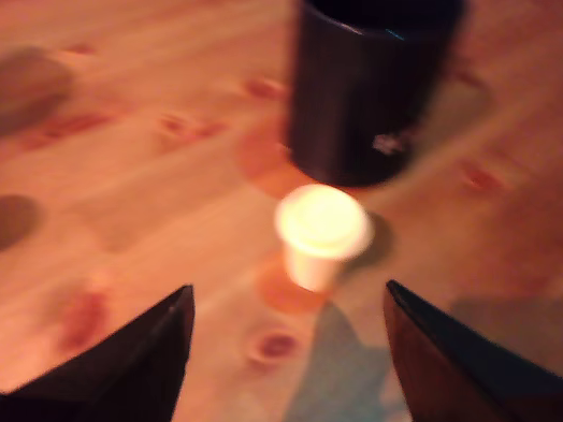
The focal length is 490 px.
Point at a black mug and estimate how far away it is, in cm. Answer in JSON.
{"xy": [371, 70], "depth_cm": 22.0}
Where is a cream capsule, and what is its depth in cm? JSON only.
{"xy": [321, 234], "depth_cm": 20.0}
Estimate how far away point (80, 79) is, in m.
0.33
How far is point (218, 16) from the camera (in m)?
0.40
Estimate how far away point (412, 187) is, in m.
0.28
